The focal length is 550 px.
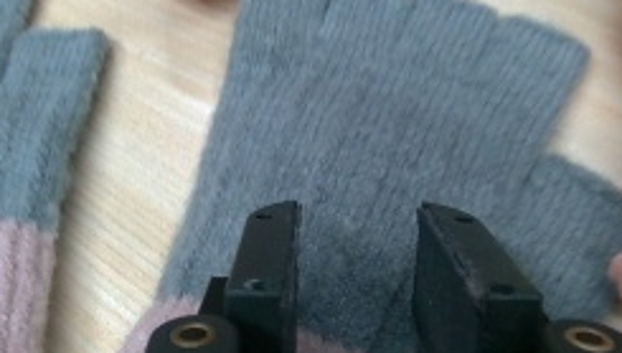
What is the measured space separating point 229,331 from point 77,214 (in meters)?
0.091

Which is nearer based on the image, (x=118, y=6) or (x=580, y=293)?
(x=580, y=293)

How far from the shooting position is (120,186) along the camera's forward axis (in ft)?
0.472

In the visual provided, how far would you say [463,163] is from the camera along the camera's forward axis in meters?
0.127

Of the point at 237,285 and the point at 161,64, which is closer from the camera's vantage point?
the point at 237,285

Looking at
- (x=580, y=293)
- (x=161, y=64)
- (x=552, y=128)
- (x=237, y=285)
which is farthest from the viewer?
(x=161, y=64)

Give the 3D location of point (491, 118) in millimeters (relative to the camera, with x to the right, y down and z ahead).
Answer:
(43, -14, 134)

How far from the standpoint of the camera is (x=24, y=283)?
0.127 meters

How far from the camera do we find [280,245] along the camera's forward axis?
8.2cm

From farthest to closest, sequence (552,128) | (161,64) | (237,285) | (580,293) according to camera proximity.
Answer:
1. (161,64)
2. (552,128)
3. (580,293)
4. (237,285)

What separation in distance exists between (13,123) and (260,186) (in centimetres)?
7.4

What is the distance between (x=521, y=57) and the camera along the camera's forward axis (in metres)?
0.144

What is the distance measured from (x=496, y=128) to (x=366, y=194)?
3.7 centimetres

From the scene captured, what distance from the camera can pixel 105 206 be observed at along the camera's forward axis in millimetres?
142

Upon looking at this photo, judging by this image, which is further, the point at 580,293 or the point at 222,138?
the point at 222,138

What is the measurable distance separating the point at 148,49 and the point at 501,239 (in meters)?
0.111

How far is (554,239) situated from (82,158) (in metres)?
0.120

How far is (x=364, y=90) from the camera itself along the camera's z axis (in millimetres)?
138

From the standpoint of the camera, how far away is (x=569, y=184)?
0.414 ft

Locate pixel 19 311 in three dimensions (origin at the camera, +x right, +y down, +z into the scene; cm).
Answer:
(-6.7, 3.1, 12.4)

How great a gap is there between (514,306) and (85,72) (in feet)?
0.439

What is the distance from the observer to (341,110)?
134 mm

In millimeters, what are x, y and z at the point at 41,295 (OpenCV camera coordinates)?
(-64, 28, 128)
